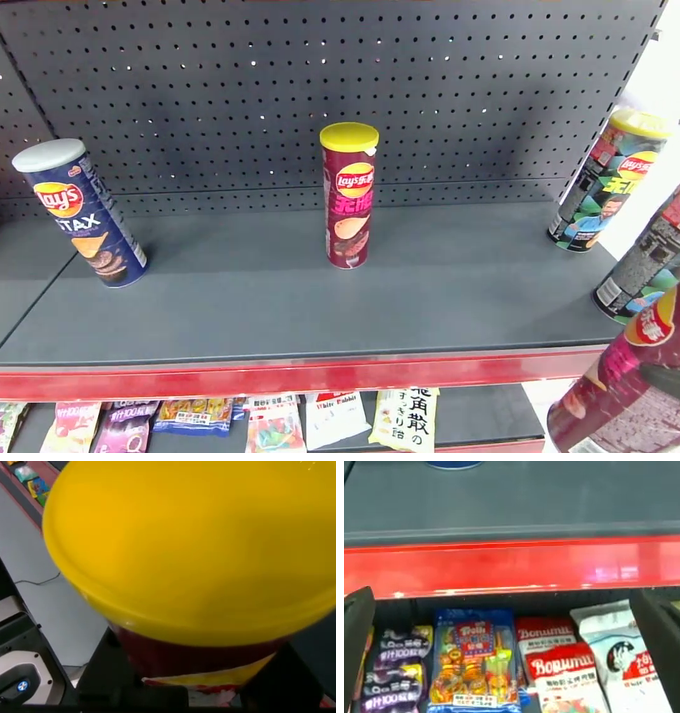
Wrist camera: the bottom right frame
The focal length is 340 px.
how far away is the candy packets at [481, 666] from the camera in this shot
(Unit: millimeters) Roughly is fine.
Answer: I'd estimate 595mm.
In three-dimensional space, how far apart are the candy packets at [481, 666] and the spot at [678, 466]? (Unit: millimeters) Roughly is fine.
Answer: I get 415mm.
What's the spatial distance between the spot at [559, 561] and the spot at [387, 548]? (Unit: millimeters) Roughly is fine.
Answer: About 128mm apart.
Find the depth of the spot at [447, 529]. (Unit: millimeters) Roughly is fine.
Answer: 252mm, roughly.
